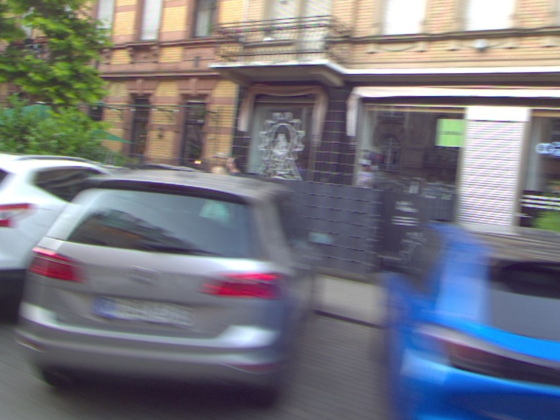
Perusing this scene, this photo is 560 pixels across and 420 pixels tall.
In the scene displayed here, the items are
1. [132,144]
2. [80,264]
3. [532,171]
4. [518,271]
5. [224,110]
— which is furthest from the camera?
[132,144]

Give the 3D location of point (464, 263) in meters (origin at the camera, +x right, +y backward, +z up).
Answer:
(0.96, -2.81, -0.27)

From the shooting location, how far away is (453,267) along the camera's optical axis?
2.87m

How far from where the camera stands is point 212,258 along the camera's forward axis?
354cm

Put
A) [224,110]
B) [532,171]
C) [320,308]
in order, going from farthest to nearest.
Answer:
[224,110]
[532,171]
[320,308]

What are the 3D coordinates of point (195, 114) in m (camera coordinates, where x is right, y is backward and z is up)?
(-2.76, -19.51, 3.07)

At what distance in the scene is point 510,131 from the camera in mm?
11386

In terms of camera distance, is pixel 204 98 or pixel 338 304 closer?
pixel 338 304

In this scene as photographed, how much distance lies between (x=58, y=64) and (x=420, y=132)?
9.81 meters

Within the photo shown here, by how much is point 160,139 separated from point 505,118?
10686mm

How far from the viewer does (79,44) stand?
1543 cm

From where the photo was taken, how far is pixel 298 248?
4.80 meters

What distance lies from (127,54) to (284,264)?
16.9 meters

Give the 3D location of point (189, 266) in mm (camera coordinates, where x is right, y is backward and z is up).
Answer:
(-537, -3526, -332)

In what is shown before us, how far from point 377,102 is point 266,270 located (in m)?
10.5

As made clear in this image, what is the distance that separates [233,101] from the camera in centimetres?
1637

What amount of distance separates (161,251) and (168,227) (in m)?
0.15

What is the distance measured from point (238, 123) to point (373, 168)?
4.20m

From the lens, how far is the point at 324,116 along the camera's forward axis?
46.5 ft

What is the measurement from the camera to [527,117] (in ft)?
36.6

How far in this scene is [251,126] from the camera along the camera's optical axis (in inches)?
613

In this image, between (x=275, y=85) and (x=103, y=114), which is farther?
(x=103, y=114)

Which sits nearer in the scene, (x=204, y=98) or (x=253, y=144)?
(x=253, y=144)
